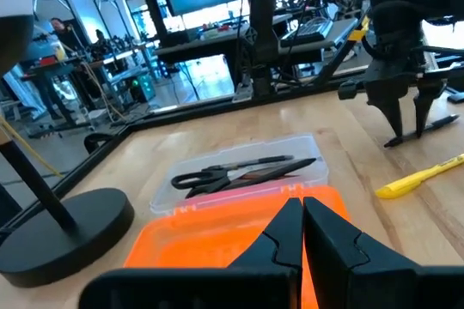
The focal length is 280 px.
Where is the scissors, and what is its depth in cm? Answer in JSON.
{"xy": [211, 180], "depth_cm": 39.4}
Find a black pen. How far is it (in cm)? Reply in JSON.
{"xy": [435, 125], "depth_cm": 43.0}
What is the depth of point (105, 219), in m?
0.35
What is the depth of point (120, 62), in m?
4.11
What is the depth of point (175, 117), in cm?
73.5
